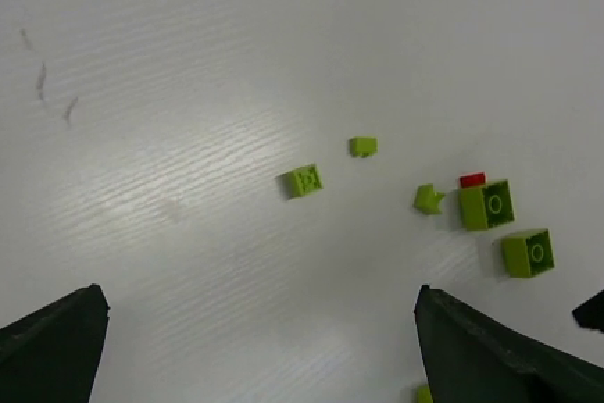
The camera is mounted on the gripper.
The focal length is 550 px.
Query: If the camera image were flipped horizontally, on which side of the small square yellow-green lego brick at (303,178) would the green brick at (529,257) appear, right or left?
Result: left
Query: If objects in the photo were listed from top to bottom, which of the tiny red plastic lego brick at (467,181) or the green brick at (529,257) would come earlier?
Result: the tiny red plastic lego brick
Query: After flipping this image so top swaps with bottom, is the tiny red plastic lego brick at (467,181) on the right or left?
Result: right
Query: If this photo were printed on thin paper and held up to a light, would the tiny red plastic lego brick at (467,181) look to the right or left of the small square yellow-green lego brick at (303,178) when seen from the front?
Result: right
